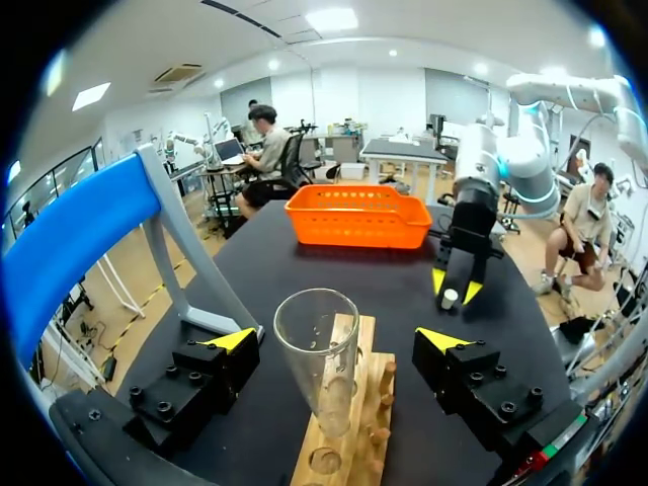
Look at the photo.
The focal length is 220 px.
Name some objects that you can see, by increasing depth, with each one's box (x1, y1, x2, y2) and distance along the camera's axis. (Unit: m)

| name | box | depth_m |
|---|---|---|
| orange plastic basket | [286, 185, 432, 249] | 0.387 |
| black office chair | [253, 133, 313, 200] | 1.605 |
| laptop | [215, 139, 244, 165] | 1.853 |

